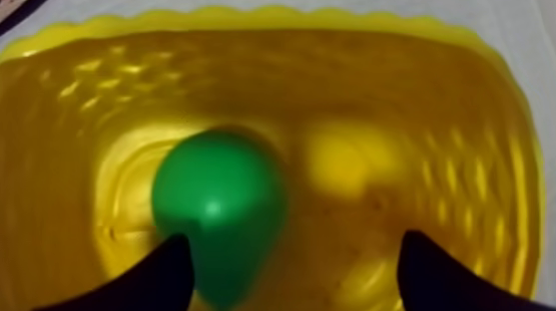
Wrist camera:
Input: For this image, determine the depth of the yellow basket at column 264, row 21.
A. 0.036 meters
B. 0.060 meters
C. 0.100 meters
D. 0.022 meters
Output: C
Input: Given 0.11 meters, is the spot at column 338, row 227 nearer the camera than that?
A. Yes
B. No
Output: B
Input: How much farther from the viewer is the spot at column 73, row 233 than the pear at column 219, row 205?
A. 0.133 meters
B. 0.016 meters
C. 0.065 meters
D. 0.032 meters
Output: D
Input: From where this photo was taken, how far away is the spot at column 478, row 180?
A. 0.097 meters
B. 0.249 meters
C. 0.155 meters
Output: C
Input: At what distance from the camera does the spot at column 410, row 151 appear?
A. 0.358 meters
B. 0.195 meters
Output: B
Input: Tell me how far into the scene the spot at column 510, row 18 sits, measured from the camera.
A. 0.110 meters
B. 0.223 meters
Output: B
